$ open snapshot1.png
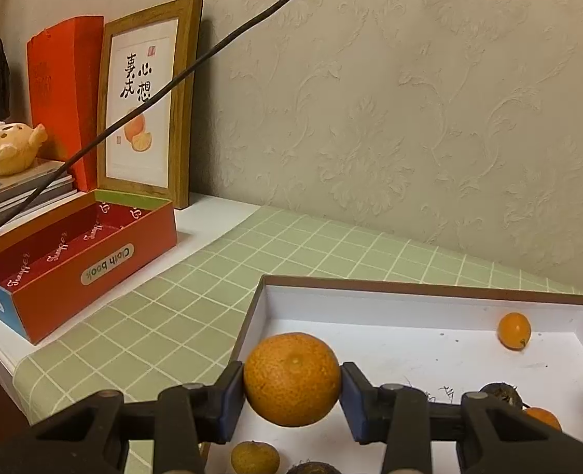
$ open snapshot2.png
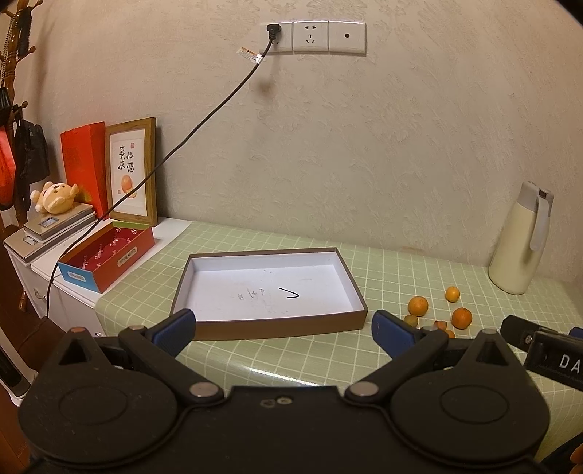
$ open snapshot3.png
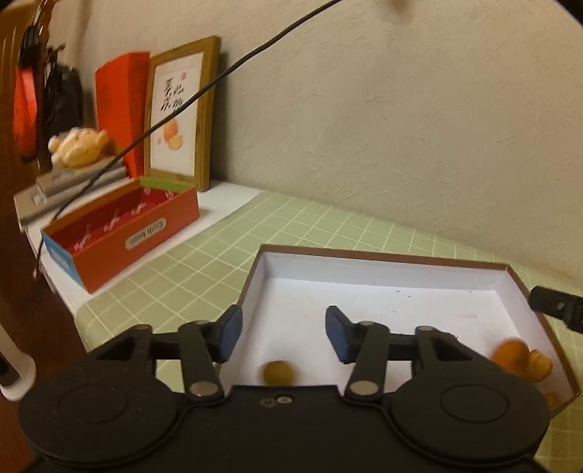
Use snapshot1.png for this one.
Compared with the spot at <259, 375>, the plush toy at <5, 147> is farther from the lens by 18.4 in.
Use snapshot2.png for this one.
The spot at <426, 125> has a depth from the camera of 20.8 in.
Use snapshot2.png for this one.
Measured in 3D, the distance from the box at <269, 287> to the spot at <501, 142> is 26.1 in.
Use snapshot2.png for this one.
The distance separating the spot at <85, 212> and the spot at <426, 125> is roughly 43.9 in.
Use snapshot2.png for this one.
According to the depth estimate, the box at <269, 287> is 21.5 in from the camera.
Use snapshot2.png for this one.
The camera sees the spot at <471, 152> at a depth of 20.3 in.
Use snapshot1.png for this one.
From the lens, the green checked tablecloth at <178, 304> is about 14.4 in away.
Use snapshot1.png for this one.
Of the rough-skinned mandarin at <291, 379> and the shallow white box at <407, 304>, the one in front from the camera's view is the rough-skinned mandarin.
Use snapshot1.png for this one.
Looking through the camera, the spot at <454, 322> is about 12.7 in away.
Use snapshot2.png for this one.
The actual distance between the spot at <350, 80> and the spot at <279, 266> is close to 18.3 in.
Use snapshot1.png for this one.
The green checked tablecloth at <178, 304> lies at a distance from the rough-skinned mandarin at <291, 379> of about 10.4 in.
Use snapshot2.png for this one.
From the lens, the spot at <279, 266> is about 23.8 in away.
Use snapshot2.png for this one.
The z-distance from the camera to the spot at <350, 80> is 21.0 in.
